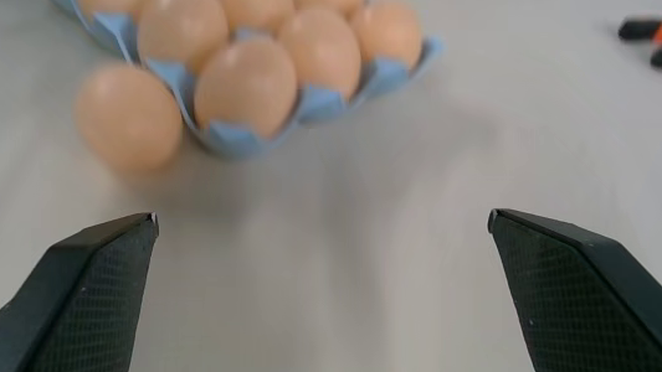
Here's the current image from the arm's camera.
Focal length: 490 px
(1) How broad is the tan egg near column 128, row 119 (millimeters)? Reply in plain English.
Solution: A grasp on the tan egg near column 128, row 119 requires a jaw opening of about 43 millimeters.
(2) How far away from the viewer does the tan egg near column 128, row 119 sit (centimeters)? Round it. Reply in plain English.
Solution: The distance from the camera to the tan egg near column 128, row 119 is 18 centimeters.
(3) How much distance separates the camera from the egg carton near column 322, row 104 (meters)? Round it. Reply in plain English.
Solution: The camera is separated from the egg carton near column 322, row 104 by 0.20 meters.
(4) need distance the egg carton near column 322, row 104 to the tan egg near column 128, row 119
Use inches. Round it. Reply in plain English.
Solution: In the real scene, the egg carton near column 322, row 104 and the tan egg near column 128, row 119 are separated by 3 inches, point to point.
